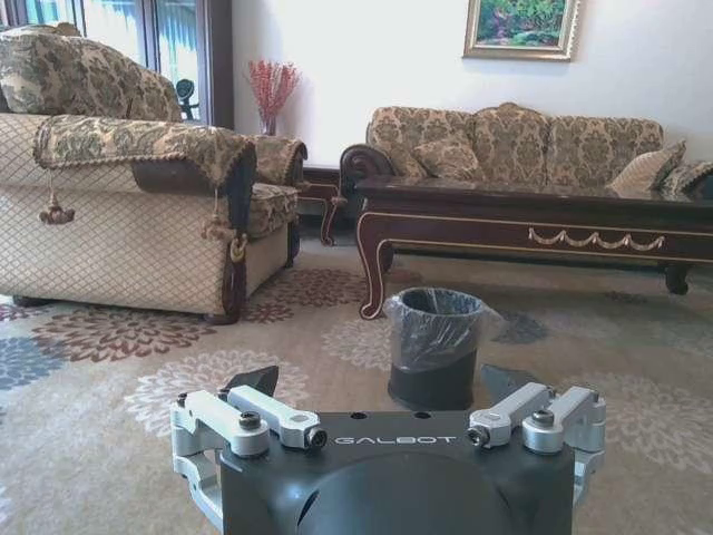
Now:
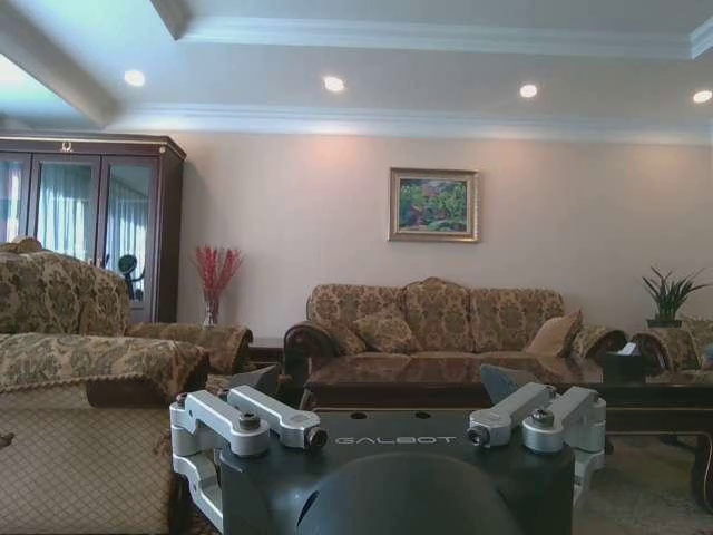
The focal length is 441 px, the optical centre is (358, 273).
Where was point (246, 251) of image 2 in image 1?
[303, 69]
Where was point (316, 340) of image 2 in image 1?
[375, 162]
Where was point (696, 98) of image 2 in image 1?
out of view
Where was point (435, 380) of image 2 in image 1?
[499, 190]
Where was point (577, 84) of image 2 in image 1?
out of view
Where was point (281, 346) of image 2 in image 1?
[337, 167]
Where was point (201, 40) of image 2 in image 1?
out of view
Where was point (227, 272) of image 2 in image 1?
[284, 92]
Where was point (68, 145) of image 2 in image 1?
out of view
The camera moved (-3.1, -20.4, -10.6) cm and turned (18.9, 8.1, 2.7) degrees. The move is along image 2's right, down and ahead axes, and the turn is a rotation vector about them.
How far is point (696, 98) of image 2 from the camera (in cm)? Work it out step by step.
In image 1: out of view, so can't triangulate
Depth by eye ≈ 360.2 cm
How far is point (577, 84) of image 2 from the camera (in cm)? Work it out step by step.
In image 1: out of view, so can't triangulate
Depth by eye ≈ 340.3 cm
